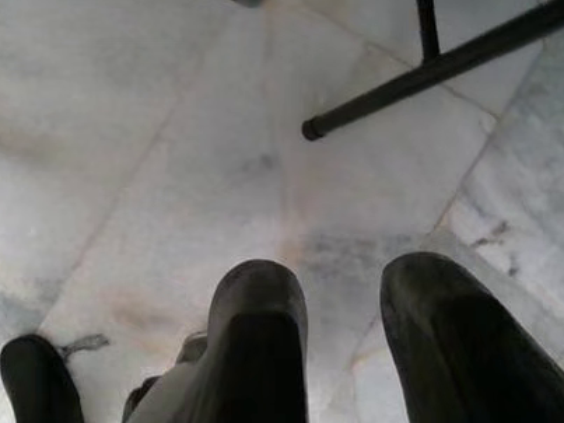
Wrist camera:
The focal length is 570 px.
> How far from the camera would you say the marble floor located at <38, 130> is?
Depth: 64.7 cm.
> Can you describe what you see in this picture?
My two dark gripper fingers point over a pale, marble-like tiled floor, with a dark tubular bar at the upper right and a dark rounded object at the lower left.
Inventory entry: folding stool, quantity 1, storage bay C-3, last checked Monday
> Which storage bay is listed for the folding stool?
Bay C-3
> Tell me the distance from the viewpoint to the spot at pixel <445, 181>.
64.9 cm, roughly.
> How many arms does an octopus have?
Eight
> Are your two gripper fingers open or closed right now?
Open, with a gap between them
